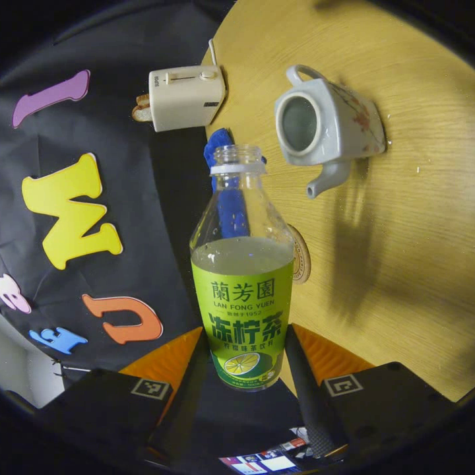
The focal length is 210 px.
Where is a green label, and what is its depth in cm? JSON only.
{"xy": [245, 301], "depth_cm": 9.4}
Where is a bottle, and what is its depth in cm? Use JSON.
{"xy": [242, 239], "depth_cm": 9.4}
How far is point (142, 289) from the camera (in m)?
0.620
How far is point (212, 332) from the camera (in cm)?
11.0
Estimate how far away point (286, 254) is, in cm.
9.9
